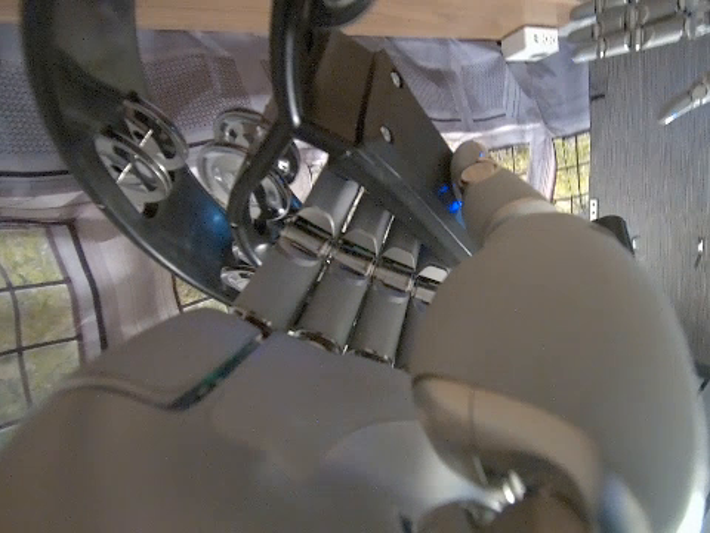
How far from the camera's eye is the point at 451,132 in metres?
0.704

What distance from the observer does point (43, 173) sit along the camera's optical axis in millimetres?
474

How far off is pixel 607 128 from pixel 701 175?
1.557 ft

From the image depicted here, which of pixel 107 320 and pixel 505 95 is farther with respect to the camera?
pixel 505 95

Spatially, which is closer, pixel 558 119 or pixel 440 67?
pixel 440 67

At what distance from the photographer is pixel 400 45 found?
0.676 metres

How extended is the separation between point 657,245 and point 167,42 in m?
2.113

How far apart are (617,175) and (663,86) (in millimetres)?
402

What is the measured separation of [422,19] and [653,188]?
1.635 m

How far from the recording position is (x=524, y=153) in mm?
836

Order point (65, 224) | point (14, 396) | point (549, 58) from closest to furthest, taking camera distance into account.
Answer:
point (14, 396), point (65, 224), point (549, 58)

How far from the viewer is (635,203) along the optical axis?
1569 millimetres

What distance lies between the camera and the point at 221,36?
544 millimetres

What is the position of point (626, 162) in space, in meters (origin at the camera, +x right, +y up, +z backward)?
(1.423, 0.506, -1.563)

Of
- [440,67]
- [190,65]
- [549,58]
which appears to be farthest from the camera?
[549,58]

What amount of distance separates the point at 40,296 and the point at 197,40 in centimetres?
38.4

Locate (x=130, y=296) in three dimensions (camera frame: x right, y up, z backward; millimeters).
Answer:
(-297, -39, -484)

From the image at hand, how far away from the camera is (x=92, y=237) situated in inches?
18.93

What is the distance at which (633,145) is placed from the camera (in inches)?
59.61

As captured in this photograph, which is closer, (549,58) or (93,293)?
(93,293)

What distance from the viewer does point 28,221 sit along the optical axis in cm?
45.4

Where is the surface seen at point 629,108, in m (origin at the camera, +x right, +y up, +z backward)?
(1.367, 0.726, -1.491)

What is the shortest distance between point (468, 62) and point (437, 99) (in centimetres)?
16.7
